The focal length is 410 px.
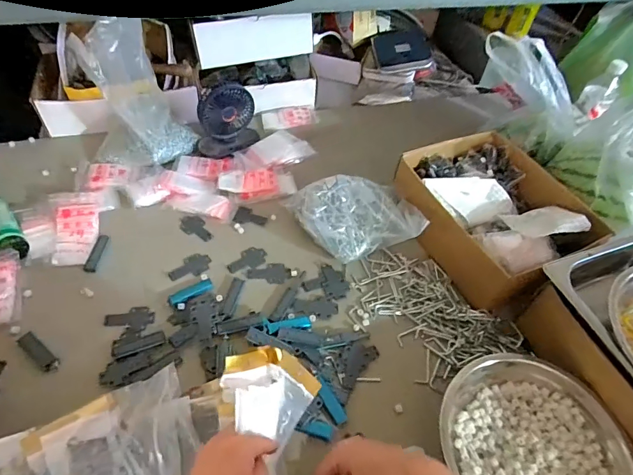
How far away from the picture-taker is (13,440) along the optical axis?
434 mm

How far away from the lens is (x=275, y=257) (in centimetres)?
78.1

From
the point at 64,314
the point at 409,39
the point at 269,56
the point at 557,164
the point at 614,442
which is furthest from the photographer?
the point at 409,39

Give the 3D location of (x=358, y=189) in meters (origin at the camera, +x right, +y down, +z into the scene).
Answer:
(0.080, -0.091, 0.796)

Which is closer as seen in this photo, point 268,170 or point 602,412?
point 602,412

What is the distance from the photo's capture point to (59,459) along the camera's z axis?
1.382 feet

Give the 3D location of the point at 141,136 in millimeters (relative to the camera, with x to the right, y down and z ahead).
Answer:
(-350, -201, 826)

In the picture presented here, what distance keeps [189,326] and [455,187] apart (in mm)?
558

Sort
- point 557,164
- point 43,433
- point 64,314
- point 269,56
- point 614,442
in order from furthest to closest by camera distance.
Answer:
point 269,56 → point 557,164 → point 64,314 → point 614,442 → point 43,433

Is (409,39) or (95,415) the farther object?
(409,39)

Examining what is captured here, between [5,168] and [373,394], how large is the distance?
0.859 metres

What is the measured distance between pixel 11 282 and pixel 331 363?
539mm

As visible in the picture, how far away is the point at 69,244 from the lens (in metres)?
0.742

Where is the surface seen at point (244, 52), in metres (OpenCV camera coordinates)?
(-0.175, -0.446, 1.000)

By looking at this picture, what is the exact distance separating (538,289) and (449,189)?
26.0 cm

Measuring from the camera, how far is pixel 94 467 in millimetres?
418

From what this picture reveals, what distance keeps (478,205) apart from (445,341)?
27.7 cm

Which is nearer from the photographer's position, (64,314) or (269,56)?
(64,314)

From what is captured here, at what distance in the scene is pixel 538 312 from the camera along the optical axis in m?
0.661

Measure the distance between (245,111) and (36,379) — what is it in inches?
24.53

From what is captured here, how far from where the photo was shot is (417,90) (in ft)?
3.877

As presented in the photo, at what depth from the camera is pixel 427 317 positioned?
28.06 inches

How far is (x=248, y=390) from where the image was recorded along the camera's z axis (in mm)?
444
